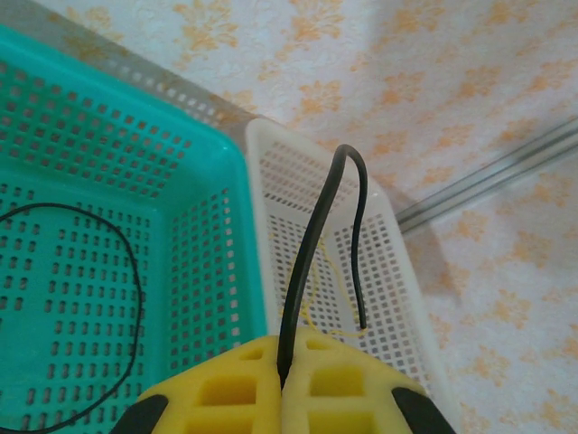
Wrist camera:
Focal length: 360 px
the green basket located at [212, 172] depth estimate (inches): 13.2
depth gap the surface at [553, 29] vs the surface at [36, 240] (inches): 3.4
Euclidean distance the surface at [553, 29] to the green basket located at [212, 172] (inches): 14.8
